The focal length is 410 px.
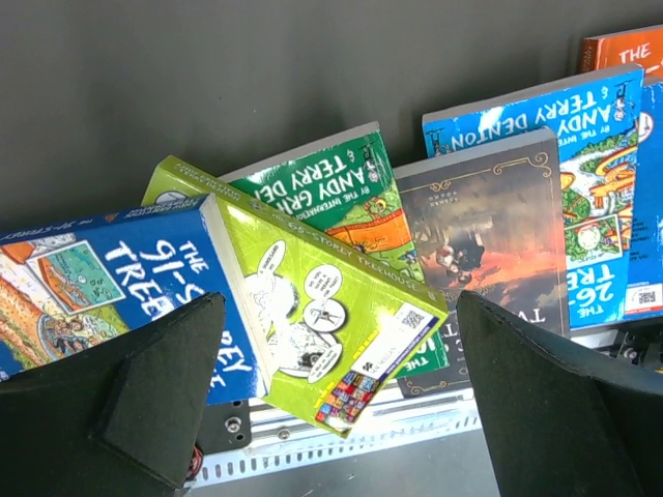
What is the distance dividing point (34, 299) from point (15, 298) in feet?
0.04

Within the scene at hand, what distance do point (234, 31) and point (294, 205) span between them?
108mm

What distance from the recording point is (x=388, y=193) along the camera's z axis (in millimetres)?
242

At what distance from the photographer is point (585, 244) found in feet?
0.98

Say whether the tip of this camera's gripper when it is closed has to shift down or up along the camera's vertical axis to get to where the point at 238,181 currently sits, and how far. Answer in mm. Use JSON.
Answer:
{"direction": "up", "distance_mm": 59}

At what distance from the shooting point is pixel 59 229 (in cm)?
21.3

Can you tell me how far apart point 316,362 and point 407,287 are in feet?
0.27

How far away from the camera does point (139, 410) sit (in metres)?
0.09

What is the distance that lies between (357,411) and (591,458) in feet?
0.81

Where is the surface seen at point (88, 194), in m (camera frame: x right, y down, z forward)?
(-0.156, -0.034, 0.251)

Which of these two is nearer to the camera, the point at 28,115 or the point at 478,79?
the point at 28,115

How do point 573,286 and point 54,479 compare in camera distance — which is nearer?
point 54,479

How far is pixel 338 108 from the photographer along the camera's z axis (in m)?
0.27

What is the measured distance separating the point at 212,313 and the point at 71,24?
19.0cm

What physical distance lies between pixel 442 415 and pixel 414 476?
0.09 meters

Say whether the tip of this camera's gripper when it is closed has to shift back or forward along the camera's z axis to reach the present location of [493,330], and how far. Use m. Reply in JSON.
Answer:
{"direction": "back", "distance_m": 0.036}

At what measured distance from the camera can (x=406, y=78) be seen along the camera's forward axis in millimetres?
274

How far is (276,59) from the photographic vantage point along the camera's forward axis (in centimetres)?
24.8

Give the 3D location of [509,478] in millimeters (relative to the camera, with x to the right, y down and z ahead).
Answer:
(45, 60, 104)

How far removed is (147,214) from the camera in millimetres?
207

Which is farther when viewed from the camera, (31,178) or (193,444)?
(31,178)

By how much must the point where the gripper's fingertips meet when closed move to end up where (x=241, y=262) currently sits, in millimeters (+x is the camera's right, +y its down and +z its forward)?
(-57, -11, 90)

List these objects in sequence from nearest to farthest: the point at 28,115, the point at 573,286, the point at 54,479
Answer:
the point at 54,479, the point at 28,115, the point at 573,286

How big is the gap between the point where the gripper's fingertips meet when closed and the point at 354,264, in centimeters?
9.9

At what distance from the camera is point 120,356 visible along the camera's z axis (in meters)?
0.09

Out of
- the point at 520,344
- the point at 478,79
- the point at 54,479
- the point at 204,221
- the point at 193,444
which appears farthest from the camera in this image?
the point at 478,79

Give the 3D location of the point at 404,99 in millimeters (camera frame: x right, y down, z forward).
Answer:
(47, -104, 280)
